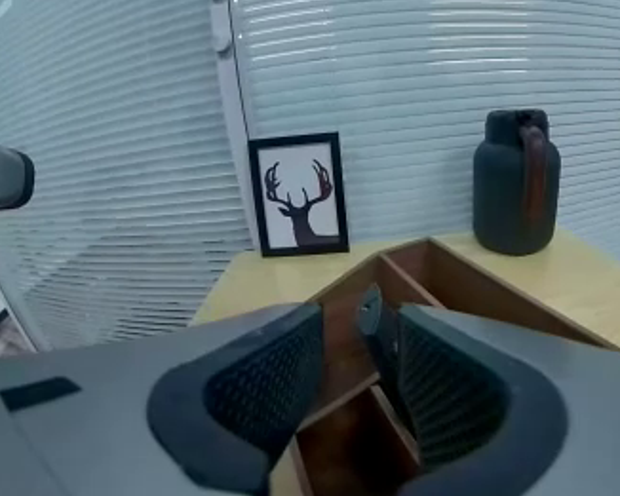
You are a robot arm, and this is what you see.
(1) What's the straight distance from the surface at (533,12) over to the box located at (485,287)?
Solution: I'd say 0.515 meters.
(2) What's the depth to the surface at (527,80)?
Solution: Somewhere near 0.361 meters.
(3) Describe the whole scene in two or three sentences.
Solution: Two dark, textured gripper fingers reach over an open brown box with compartments on a light wooden table. Behind the box, a black-framed picture of a deer stands to the left and a dark jug with a brown handle stands to the right. Pale horizontal blinds fill the background.
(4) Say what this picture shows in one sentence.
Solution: A gripper is held over a divided wooden box on a light wooden table, with a framed deer picture and a dark jug behind it.
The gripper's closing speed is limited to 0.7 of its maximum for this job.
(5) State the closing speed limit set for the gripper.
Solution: 0.7 of its maximum
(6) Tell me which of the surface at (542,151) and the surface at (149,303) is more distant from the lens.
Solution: The surface at (149,303) lies farther out.
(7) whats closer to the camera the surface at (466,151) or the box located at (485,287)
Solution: Closer: the box located at (485,287)
